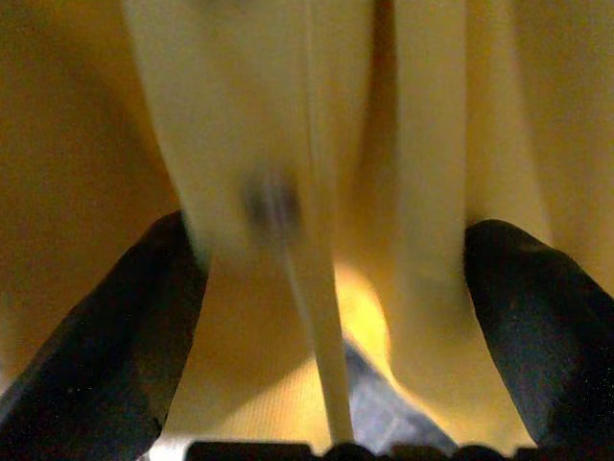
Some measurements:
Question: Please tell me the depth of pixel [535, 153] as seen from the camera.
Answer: 8.7 centimetres.

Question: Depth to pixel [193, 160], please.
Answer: 6.8 centimetres.

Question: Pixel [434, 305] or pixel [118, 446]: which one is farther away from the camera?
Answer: Pixel [434, 305].

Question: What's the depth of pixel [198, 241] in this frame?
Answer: 7.5 centimetres.

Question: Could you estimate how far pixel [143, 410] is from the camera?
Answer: 6.4 centimetres.

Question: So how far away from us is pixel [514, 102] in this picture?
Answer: 8.0 centimetres.

